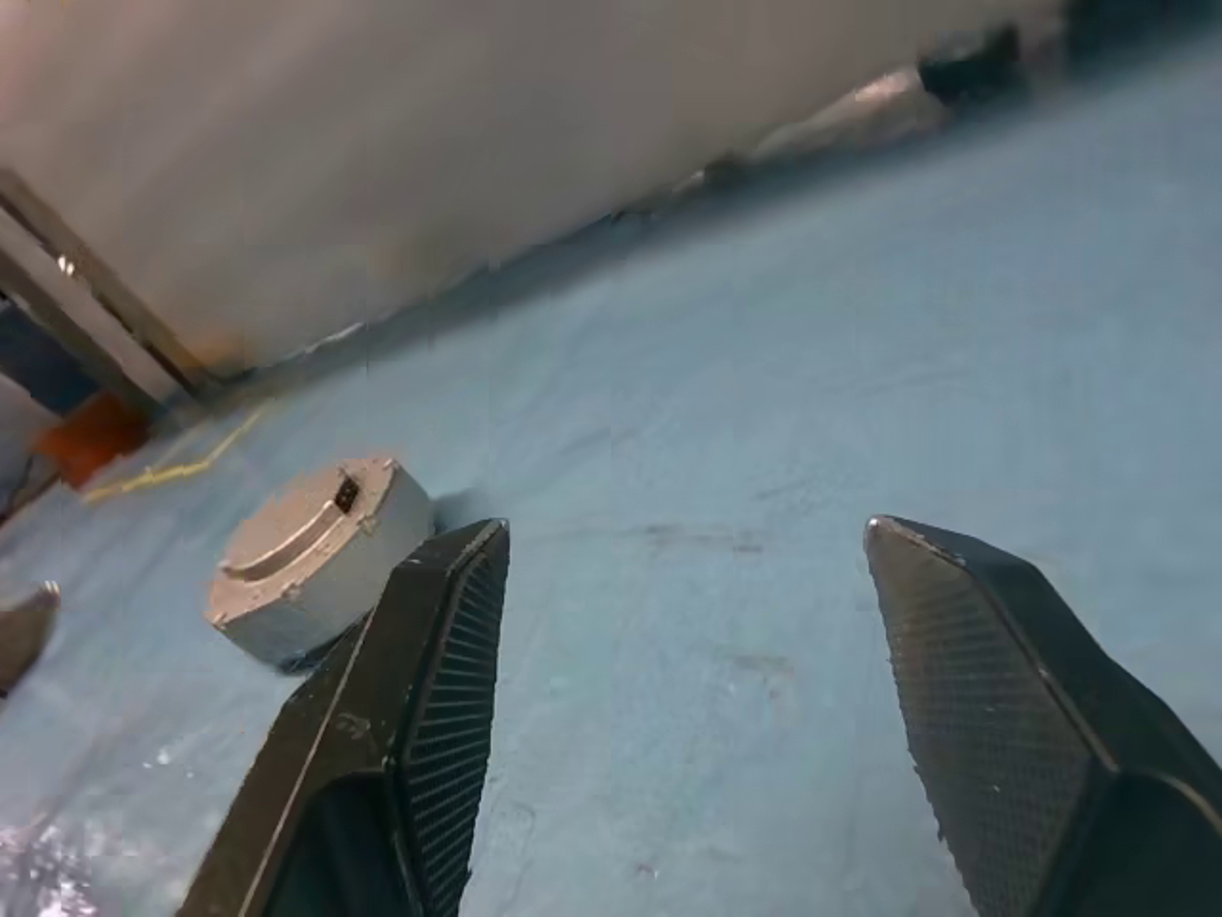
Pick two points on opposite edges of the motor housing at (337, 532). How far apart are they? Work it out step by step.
Actual size ~ 9.1 cm
Opposite edges: (231, 639), (401, 468)
Size in pixels = sqrt((401 - 231)**2 + (639 - 468)**2) = 241 px
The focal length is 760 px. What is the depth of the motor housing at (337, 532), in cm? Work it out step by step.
Distance from the camera = focal length * actual size / size in pixels = 760 * 9.1 / 241 = 28.7 cm
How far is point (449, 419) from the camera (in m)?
0.434
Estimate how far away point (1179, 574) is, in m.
0.144
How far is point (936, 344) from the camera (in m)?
0.242
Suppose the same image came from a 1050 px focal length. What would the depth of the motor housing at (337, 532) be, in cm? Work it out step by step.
Distance from the camera = focal length * actual size / size in pixels = 1050 * 9.1 / 241 = 39.6 cm
